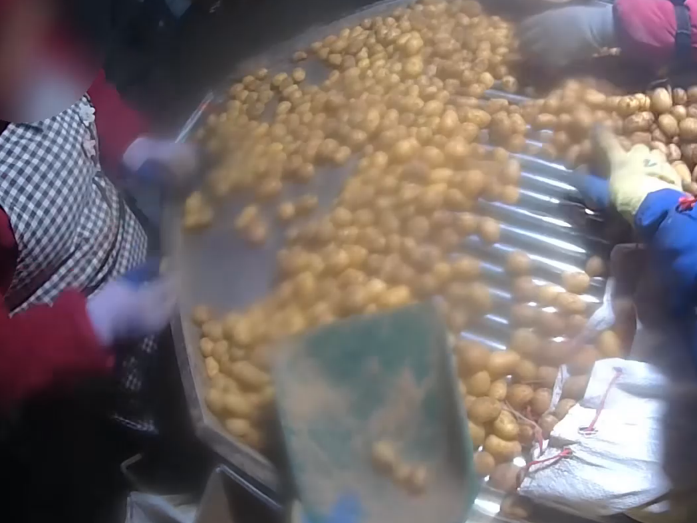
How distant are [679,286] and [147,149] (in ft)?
2.675

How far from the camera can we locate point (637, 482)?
0.870ft

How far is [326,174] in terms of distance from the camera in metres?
0.678

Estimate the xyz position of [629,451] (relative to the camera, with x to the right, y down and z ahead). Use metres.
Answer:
(0.253, 0.178, 0.284)

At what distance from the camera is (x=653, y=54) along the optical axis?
40.3 centimetres

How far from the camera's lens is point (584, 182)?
469 mm

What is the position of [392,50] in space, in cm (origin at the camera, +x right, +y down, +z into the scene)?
(5.9, -40.9, 72.1)

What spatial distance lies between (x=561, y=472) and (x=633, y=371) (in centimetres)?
12.7

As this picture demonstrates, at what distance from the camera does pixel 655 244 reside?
30.3 cm

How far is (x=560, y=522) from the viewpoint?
33.8 centimetres

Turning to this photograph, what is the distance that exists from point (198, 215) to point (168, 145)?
0.161m

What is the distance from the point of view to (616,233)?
419mm

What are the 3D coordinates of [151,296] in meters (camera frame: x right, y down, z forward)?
(-0.273, 0.038, 0.512)

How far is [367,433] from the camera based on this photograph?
41.7cm

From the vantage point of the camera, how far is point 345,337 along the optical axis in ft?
1.346
